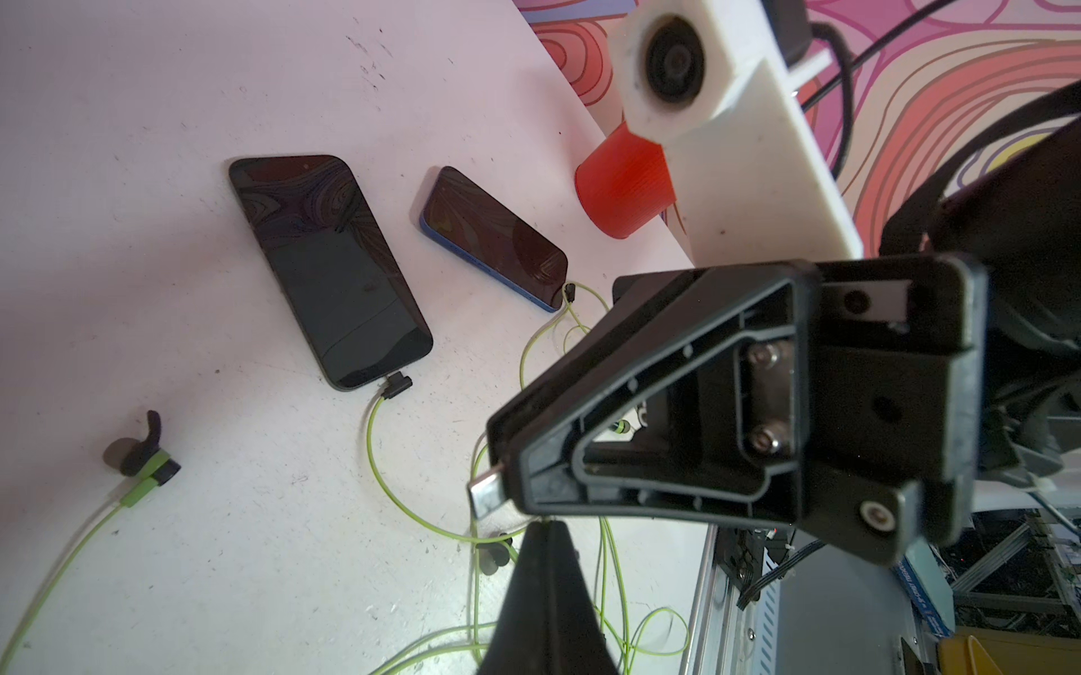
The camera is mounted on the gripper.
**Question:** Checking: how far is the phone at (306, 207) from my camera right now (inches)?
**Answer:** 9.6 inches from the camera.

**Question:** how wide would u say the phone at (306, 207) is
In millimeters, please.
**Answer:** Around 71 millimeters, I'd say.

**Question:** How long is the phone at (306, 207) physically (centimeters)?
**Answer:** About 14.9 centimeters.

